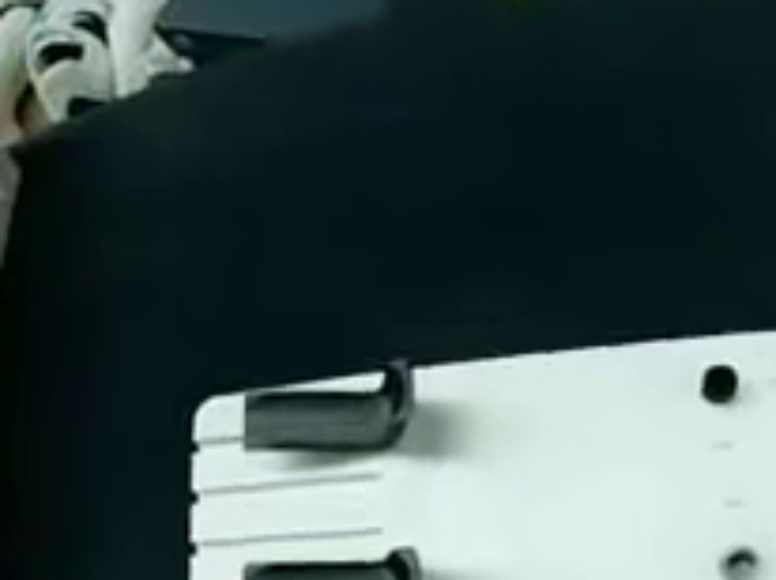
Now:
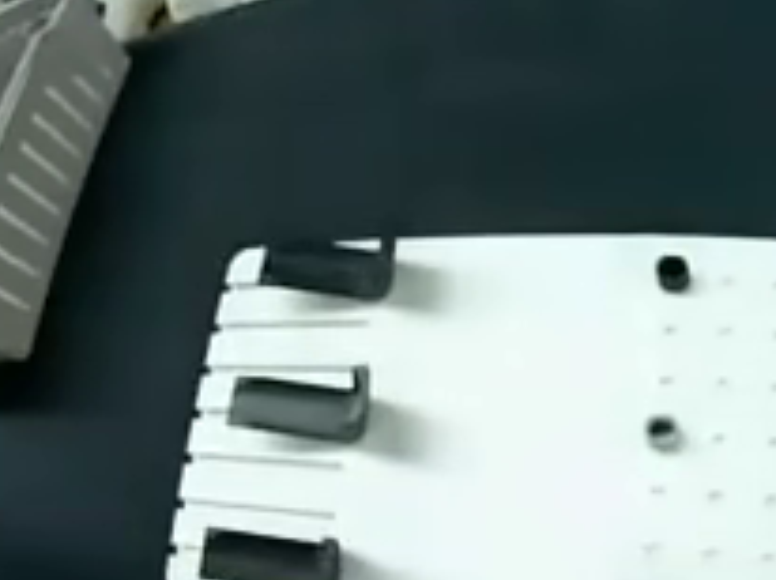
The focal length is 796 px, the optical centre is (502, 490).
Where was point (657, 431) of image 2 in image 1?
[733, 562]
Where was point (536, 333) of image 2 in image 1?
[580, 469]
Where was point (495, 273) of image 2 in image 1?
[522, 406]
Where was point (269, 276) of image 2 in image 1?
[253, 431]
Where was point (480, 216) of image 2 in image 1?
[476, 332]
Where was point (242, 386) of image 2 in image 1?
[255, 574]
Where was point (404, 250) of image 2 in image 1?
[415, 388]
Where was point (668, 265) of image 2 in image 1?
[714, 376]
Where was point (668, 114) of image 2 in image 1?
[670, 193]
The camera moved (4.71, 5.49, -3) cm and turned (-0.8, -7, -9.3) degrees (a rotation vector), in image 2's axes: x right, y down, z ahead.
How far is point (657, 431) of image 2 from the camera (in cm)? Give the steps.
In image 1: (733, 562)
Lens distortion: small
With the camera's turn undone = (733, 562) rotated by (0.8, 7, 9.3) degrees = (827, 600)
Parallax in x = 827 − 657 = 170 px
Pixels from centre = 827 − 502 = 325 px
Depth = (focal length × move right − pixels from centre × move ahead) / parallax = (796 × 4.71 − 325 × (-3)) / 170 = (3749.16 − (-975)) / 170 = 4724.16 / 170 = 27.8 cm
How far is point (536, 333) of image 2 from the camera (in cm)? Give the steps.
In image 1: (580, 469)
Lens distortion: small
With the camera's turn undone = (580, 469) rotated by (0.8, 7, 9.3) degrees = (683, 479)
Parallax in x = 683 − 536 = 147 px
Pixels from centre = 683 − 502 = 181 px
Depth = (focal length × move right − pixels from centre × move ahead) / parallax = (796 × 4.71 − 181 × (-3)) / 147 = (3749.16 − (-543)) / 147 = 4292.16 / 147 = 29.2 cm
